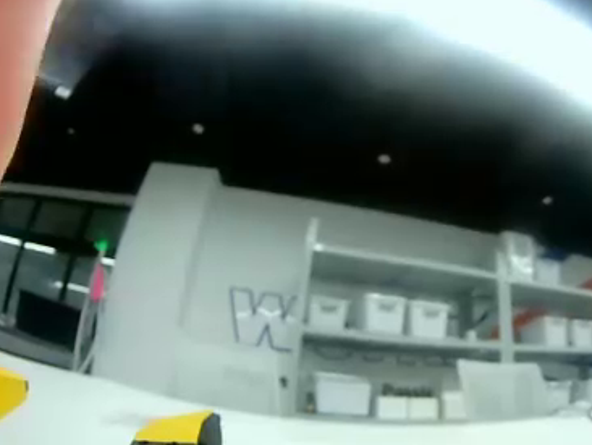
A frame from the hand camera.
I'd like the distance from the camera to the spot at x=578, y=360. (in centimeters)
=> Around 230.1 centimeters.
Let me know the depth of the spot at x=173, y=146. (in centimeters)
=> About 291.4 centimeters.
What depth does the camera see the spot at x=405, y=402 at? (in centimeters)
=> Its depth is about 215.8 centimeters.
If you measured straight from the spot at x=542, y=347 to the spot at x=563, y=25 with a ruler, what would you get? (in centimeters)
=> Roughly 235.2 centimeters in a straight line.
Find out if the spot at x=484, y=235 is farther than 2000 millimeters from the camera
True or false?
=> True.
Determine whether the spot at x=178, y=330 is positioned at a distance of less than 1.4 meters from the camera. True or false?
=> False.
